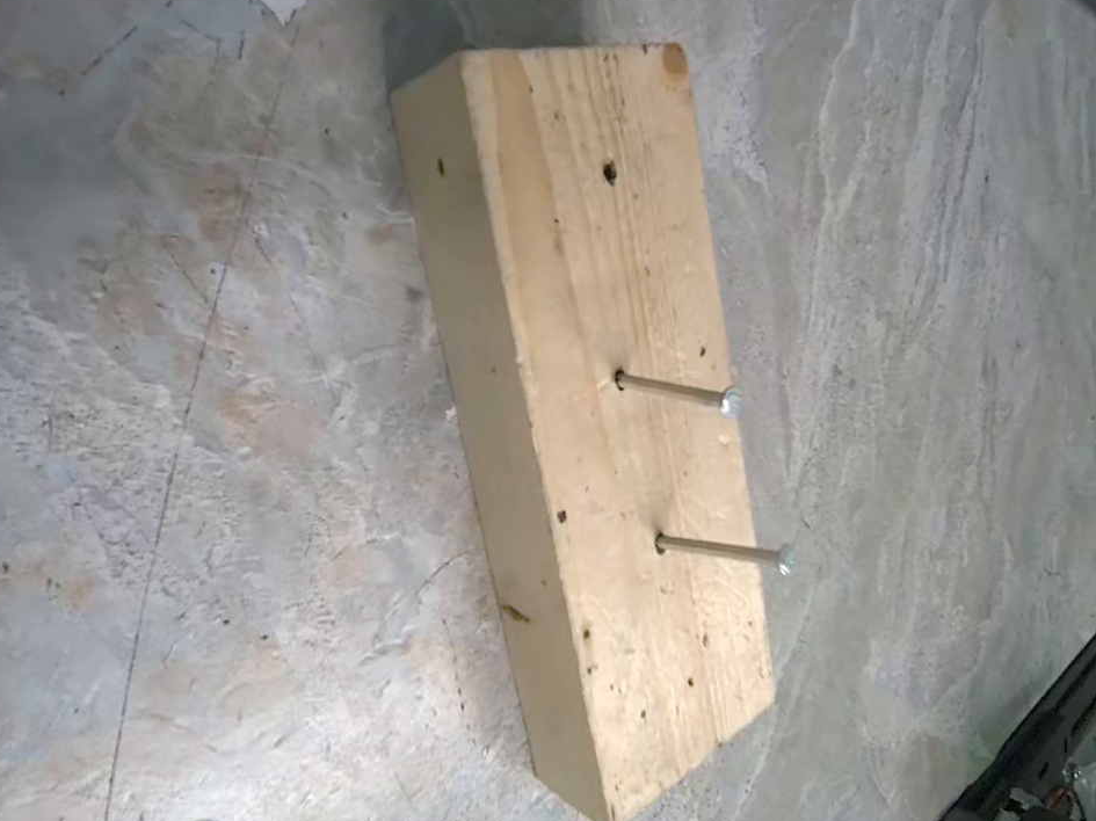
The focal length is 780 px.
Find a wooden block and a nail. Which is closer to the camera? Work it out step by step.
Wooden block: at (553, 166), depth ≈ 19.9 cm
Nail: at (708, 398), depth ≈ 23.1 cm
Compare the depths: 19.9 < 23.1
Closer to the camera: wooden block
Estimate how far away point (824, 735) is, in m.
0.355
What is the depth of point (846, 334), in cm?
35.1
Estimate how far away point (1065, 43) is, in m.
0.484
